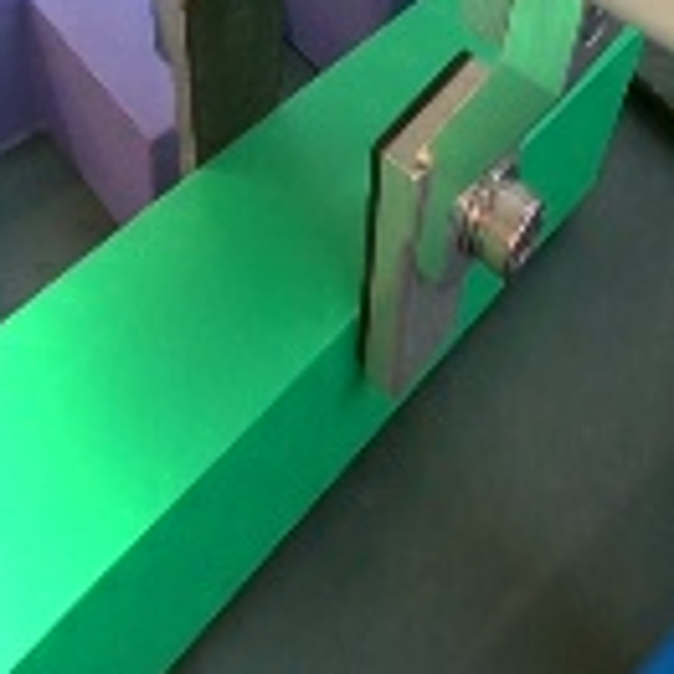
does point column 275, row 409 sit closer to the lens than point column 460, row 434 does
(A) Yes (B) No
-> A
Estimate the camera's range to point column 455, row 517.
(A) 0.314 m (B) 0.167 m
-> B
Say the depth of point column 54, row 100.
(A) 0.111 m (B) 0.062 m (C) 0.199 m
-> C
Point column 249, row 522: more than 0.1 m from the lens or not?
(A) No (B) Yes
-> B
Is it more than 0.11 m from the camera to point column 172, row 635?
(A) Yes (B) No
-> A
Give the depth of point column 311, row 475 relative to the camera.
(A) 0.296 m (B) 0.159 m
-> B
